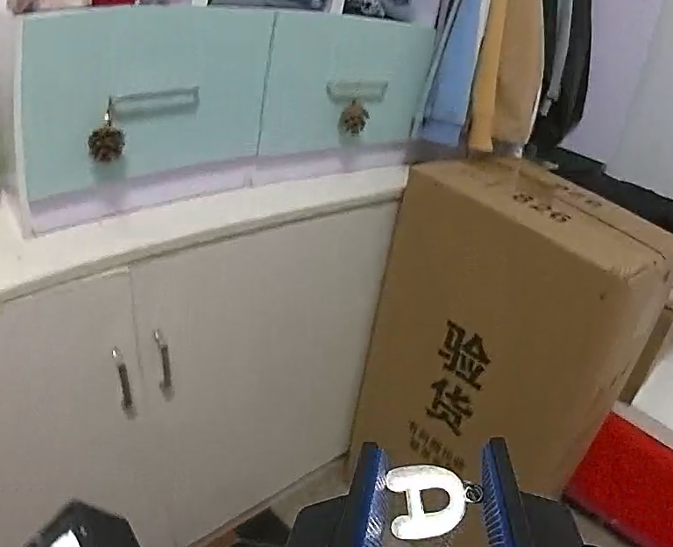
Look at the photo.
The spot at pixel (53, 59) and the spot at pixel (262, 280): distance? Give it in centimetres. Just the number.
46.7
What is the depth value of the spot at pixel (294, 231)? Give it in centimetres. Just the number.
85.7
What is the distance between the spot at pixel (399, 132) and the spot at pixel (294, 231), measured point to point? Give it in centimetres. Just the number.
33.5
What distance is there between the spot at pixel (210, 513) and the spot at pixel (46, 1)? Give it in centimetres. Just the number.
96.9
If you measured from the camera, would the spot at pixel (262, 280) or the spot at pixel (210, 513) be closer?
spot at pixel (262, 280)
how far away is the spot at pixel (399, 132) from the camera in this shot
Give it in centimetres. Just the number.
104.1
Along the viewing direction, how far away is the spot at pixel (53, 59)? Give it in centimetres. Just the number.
57.6
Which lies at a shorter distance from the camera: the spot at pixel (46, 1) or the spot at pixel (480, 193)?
spot at pixel (46, 1)
